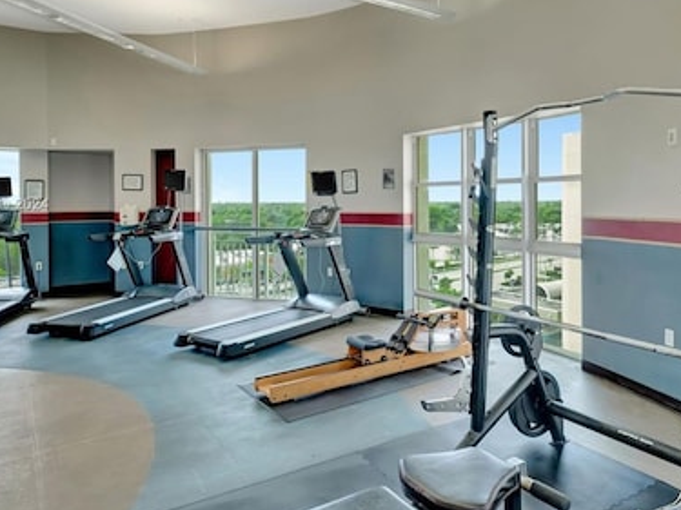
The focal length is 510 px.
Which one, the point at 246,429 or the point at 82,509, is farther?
the point at 246,429

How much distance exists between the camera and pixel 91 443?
12.5ft

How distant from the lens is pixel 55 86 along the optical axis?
28.6 ft

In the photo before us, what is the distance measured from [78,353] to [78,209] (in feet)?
13.9

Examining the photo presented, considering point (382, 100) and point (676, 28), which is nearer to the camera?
point (676, 28)

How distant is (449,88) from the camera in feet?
18.8

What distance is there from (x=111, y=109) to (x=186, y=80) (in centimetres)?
134

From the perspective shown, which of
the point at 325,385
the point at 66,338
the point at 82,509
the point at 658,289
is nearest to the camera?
the point at 82,509

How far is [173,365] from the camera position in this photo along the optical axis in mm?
5395

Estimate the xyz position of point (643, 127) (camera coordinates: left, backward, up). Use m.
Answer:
(-2.37, -3.70, 0.99)

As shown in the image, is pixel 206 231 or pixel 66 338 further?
pixel 206 231

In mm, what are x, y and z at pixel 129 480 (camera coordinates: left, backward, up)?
(1199, -3297, -1287)

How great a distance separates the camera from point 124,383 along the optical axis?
4947mm

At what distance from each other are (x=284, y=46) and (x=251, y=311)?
3.94 m

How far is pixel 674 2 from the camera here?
329 centimetres

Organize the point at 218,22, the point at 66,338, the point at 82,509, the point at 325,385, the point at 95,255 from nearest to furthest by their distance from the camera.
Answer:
the point at 82,509 → the point at 325,385 → the point at 66,338 → the point at 218,22 → the point at 95,255

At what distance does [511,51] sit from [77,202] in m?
7.73

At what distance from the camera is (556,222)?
199 inches

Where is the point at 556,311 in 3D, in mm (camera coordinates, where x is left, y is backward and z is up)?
(-2273, -5236, -577)

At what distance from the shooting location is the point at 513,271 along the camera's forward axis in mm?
5612

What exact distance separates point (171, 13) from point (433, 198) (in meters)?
4.70

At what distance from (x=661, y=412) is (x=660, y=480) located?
0.97m

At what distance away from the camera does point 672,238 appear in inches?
140
